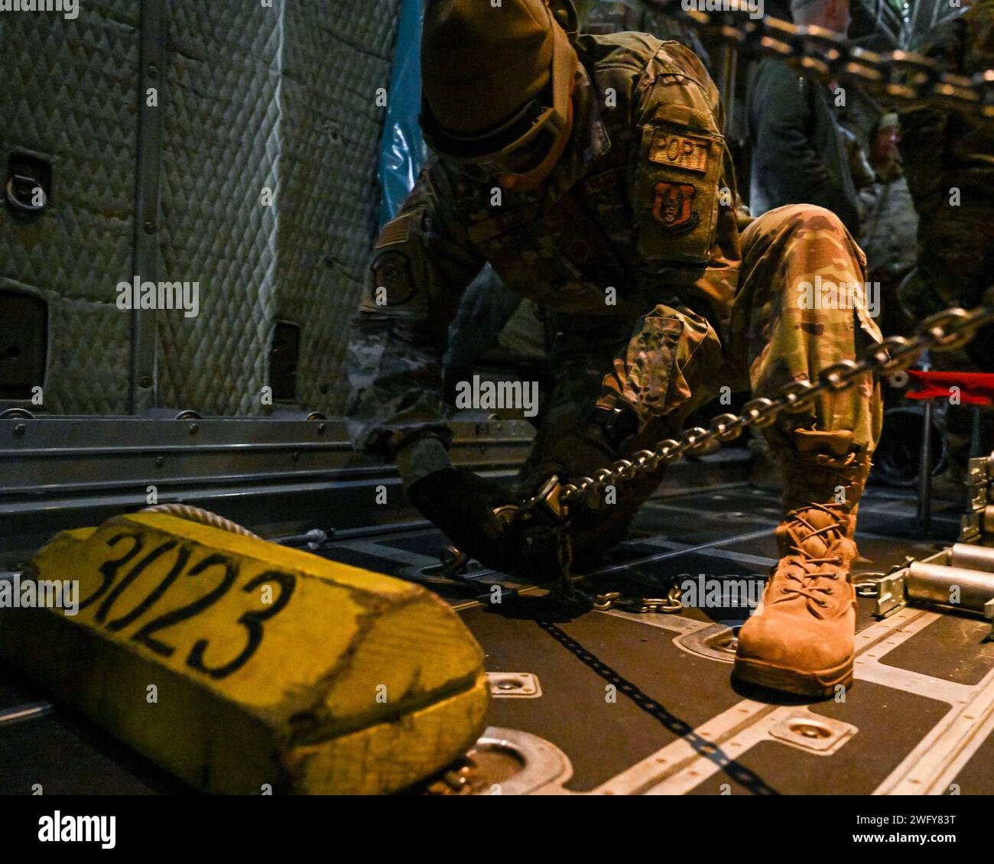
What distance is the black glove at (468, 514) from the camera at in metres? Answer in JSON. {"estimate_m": 1.194}
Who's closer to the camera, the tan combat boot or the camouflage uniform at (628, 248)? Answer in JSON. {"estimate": "tan combat boot"}
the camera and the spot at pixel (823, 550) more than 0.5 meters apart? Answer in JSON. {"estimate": true}
